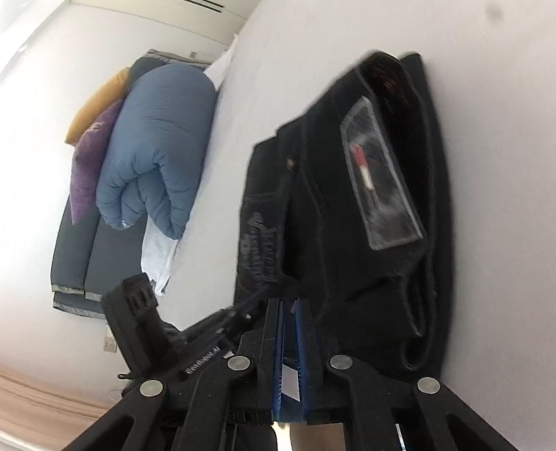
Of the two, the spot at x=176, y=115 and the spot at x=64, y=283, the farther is the spot at x=64, y=283.
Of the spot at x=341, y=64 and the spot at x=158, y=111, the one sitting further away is the spot at x=158, y=111.
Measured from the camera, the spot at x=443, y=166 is 0.154 m away.
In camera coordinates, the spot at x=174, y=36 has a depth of 2.459 m.
